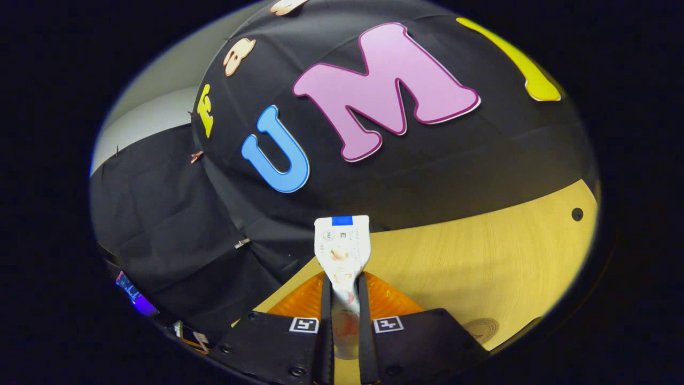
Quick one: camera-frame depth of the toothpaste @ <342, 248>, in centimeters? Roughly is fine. 13 cm
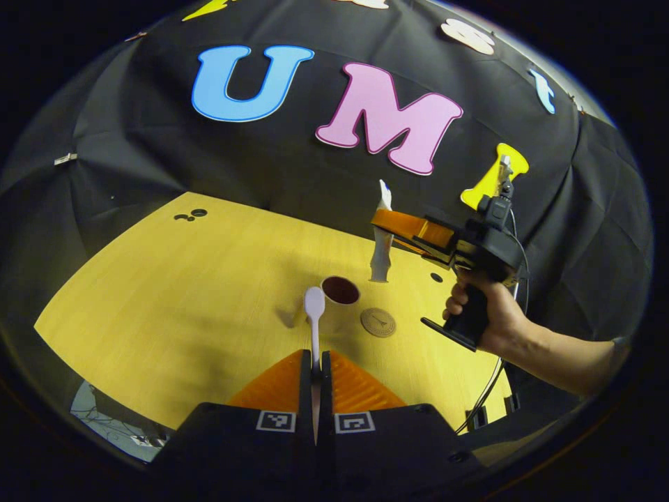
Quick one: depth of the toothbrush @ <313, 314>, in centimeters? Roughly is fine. 14 cm
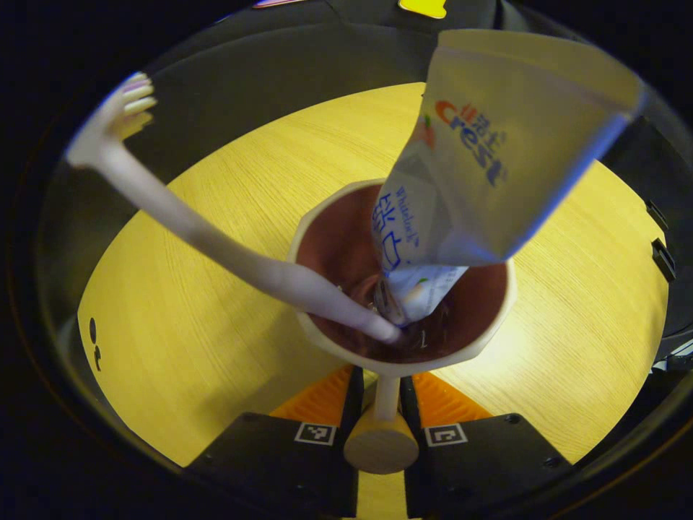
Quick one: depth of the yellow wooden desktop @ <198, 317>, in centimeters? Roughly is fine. 17 cm
